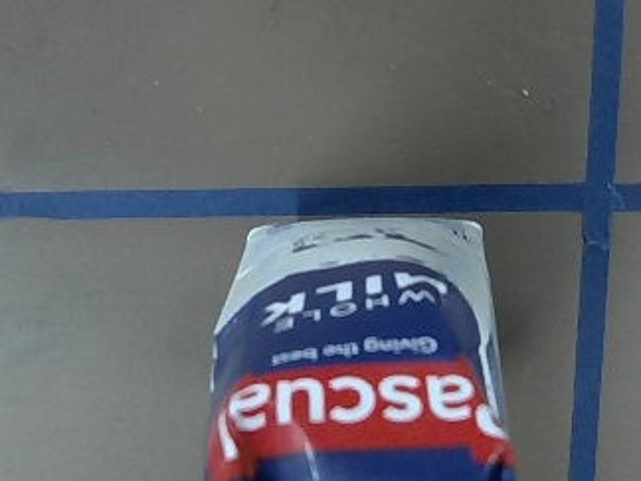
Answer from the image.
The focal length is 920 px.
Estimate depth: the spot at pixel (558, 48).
about 31.8 centimetres
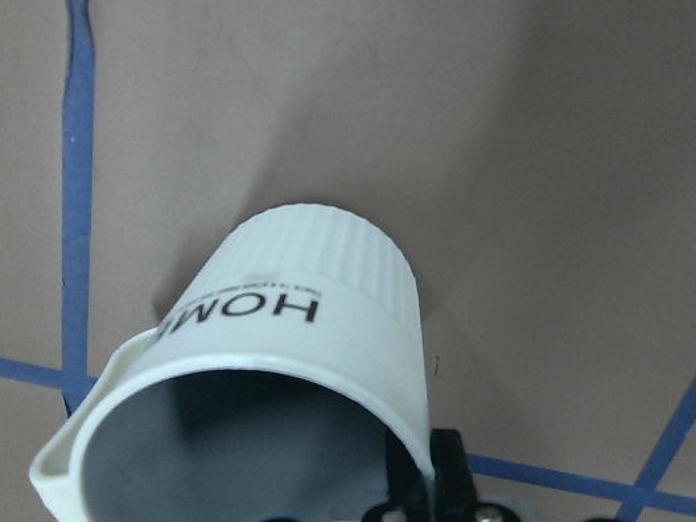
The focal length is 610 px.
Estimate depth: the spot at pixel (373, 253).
about 18.4 centimetres
